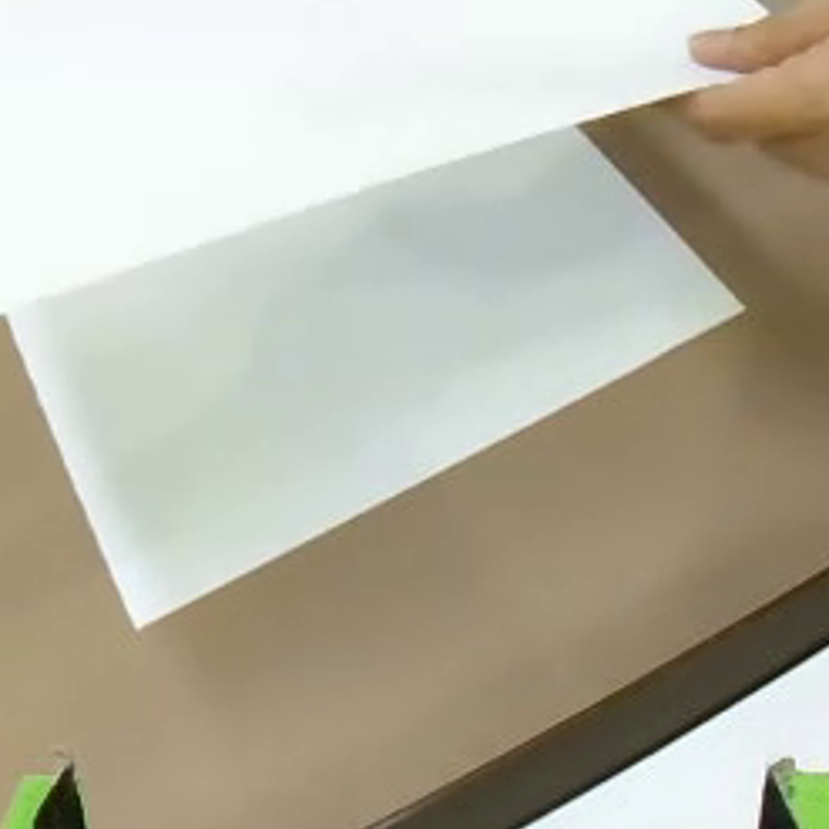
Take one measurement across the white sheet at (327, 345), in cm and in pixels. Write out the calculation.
True span ≈ 29.1 cm
Edge pixels: (71, 474), (632, 193)
Span in pixels = √((632 − 71)² + (474 − 193)²) = 627 px
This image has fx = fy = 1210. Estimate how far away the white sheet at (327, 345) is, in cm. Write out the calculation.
Distance from the camera = focal length × true span ÷ span in pixels = 1210 × 29.1 ÷ 627 = 56.2 cm
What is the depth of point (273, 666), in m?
0.460
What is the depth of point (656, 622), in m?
0.450
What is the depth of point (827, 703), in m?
0.417
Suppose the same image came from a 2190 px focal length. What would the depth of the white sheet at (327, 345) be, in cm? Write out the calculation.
Distance from the camera = focal length × true span ÷ span in pixels = 2190 × 29.1 ÷ 627 = 101.6 cm
